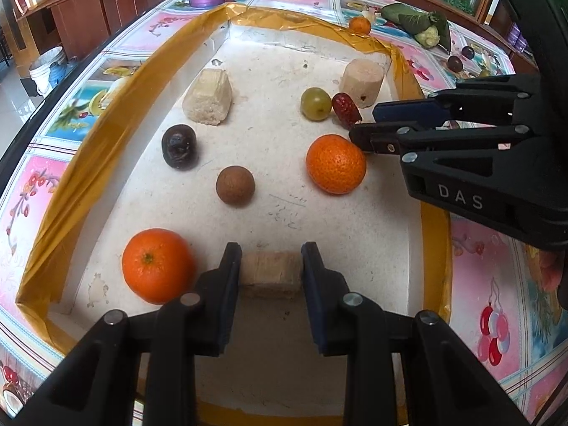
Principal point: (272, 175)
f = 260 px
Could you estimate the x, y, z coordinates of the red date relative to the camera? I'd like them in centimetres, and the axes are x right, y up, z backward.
(5.3, 5.4, -17.0)

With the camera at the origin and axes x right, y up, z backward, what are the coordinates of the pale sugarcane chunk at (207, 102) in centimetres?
(-4.1, 5.3, -15.9)

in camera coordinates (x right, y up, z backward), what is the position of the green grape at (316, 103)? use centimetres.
(3.3, 5.7, -17.5)

